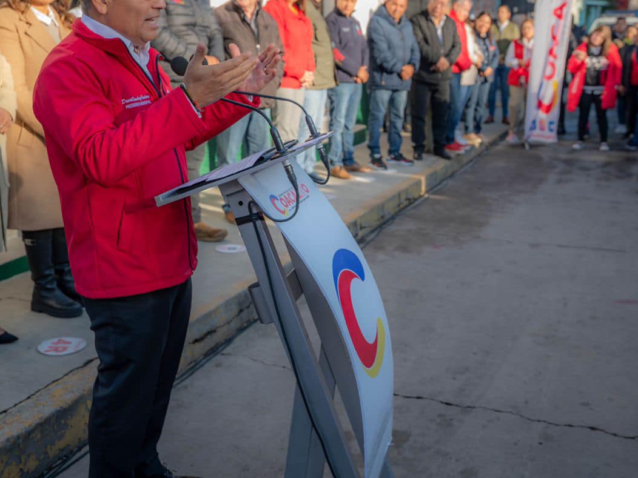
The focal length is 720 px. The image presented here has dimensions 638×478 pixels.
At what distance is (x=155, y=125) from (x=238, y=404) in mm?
1970

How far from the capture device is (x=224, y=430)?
322 cm

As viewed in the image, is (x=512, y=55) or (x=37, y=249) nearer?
(x=37, y=249)

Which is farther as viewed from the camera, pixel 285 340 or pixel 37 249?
pixel 37 249

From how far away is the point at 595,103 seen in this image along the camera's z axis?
421 inches

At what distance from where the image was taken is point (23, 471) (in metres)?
2.82

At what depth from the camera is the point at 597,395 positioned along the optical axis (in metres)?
3.47

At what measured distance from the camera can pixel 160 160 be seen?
2099 millimetres

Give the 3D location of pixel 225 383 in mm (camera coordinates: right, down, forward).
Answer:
(-468, 723, 3663)

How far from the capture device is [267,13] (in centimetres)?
599

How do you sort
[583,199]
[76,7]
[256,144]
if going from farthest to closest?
[583,199], [256,144], [76,7]

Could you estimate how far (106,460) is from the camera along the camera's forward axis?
2293mm

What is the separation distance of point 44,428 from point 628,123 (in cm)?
1081

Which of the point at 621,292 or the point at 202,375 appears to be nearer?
the point at 202,375

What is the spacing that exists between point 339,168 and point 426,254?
7.30 ft

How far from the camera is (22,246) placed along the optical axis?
4756 millimetres

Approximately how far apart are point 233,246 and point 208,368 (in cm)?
161

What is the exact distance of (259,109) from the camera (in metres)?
2.02

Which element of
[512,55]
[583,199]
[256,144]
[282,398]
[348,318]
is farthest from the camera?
[512,55]

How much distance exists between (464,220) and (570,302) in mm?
2231

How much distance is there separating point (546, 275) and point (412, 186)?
2612 mm

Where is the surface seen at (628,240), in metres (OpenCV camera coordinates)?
(2.68, 0.02, 6.08)

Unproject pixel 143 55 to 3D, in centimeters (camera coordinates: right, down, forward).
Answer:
(-53, -55, 218)
